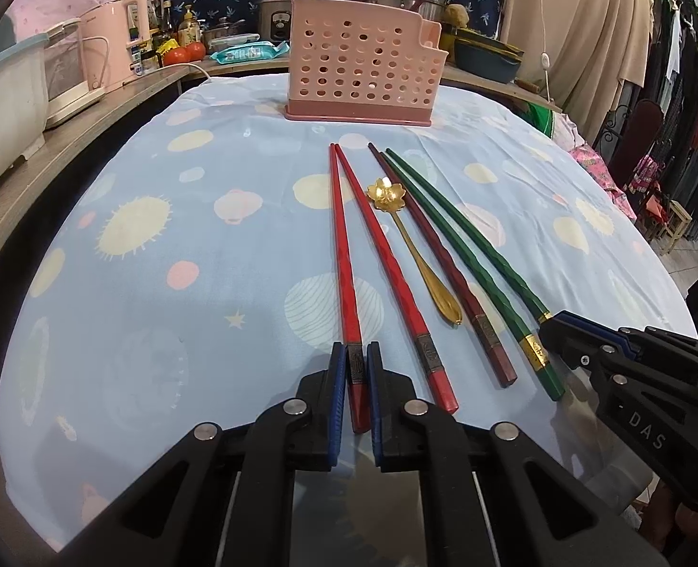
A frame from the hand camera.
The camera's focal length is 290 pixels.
is there a pink perforated utensil basket here
Return a boolean.
Answer: True
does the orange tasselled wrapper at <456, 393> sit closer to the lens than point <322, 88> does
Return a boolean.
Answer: Not in view.
Find the distance between the blue patterned tablecloth at <188, 298> and the camera. Use cm.
Answer: 13.7
At which pixel can you see the gold flower spoon, and how far away, in cm?
Answer: <417, 256>, 17.2 centimeters
